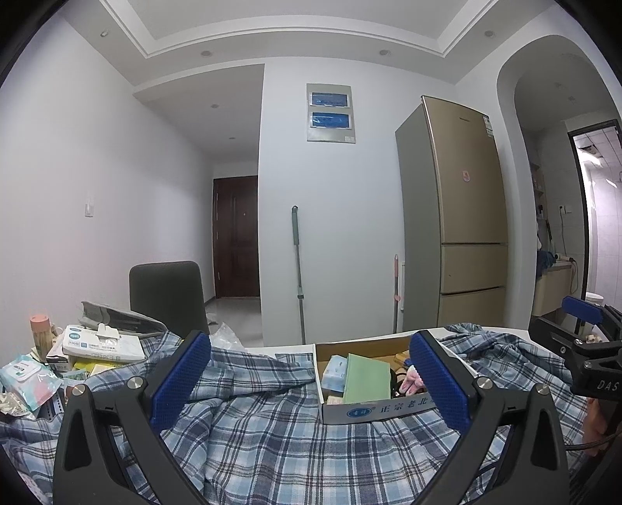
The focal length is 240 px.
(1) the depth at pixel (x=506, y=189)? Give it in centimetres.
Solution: 118.5
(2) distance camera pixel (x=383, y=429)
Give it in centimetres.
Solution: 23.8
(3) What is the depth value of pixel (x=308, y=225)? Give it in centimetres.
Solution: 147.3
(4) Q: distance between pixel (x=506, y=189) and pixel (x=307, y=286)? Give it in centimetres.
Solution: 156.0
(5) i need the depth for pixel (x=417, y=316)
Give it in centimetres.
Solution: 132.1
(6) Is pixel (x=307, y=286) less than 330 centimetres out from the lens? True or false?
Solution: true
